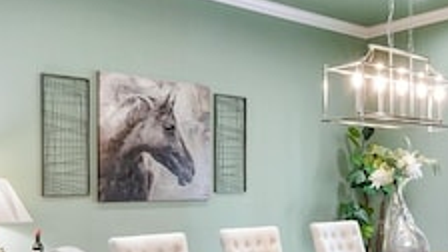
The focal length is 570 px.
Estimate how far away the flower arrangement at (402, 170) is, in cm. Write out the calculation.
Edges: (369, 154), (437, 162)
True size ≈ 34.8 cm
Size in pixels = sqrt((437 - 369)^2 + (162 - 154)^2) = 68 px
Depth = focal length * true size / size in pixels = 570 * 34.8 / 68 = 291.7 cm
